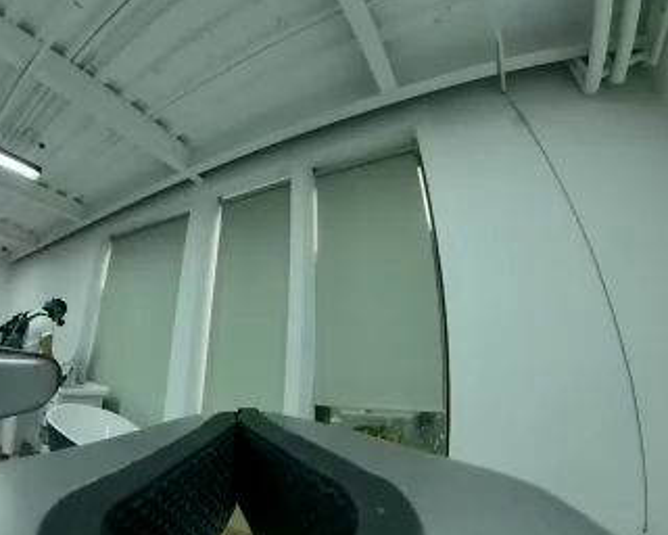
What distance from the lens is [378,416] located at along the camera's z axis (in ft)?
5.80

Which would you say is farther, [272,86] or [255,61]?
[272,86]

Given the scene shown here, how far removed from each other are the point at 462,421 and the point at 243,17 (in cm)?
223.8

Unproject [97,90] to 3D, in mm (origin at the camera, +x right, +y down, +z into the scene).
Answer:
(-1450, -1170, 1472)

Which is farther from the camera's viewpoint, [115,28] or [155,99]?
[155,99]

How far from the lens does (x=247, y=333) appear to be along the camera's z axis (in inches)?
77.42

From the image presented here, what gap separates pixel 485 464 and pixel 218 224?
7.508ft

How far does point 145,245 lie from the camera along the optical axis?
268.1 centimetres

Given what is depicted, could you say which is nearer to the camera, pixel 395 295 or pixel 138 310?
pixel 395 295

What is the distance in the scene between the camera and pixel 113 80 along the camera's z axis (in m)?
1.53

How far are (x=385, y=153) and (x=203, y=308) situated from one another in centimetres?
165.2

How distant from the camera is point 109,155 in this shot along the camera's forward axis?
7.146ft

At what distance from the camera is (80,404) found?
191.6 centimetres

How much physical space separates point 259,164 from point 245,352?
4.520 feet

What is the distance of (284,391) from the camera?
66.05 inches

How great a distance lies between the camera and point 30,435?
1662 millimetres

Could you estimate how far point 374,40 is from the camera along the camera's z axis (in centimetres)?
145.7

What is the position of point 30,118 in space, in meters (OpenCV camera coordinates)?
(-2.280, -1.210, 1.561)

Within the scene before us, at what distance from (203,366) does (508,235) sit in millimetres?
1971

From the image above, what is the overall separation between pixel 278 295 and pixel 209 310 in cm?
57.4

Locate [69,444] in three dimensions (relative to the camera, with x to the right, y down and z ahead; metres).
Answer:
(-1.467, 1.093, 1.288)
